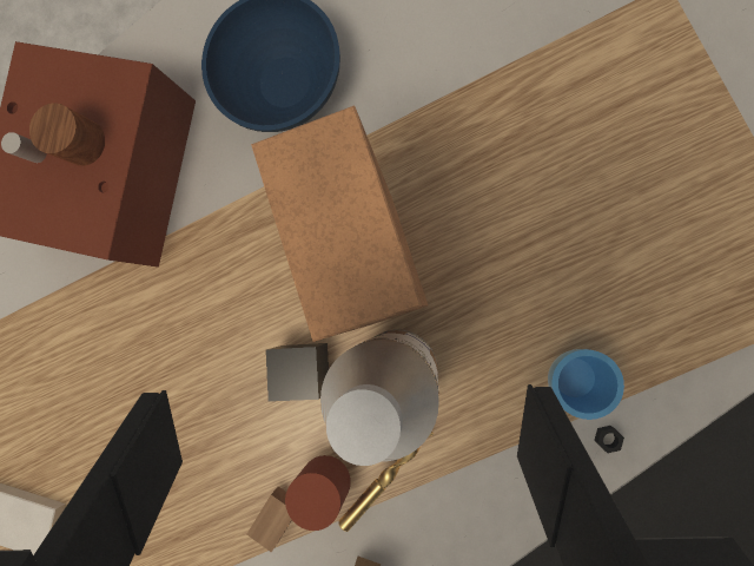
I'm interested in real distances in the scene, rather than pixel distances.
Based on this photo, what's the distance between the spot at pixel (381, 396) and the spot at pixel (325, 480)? 0.171 m.
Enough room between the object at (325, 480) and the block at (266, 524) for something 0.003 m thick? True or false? True.
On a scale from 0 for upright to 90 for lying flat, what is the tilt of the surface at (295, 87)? 90°.
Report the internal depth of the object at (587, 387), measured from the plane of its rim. 0.031 m.
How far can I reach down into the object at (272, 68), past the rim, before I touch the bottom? 0.036 m.
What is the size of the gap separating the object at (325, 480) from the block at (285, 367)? 0.049 m.
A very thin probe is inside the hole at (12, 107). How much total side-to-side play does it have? 0.009 m.
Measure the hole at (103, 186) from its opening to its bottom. 0.003 m.
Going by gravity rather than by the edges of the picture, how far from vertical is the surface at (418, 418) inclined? 26°.
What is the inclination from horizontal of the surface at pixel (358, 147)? 0°.
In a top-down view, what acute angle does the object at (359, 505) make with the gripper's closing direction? 48°.
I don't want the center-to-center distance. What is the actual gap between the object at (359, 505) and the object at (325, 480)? 0.007 m.
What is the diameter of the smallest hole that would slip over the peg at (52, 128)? 0.033 m.
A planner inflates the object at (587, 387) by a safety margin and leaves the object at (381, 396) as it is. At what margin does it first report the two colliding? 0.075 m.
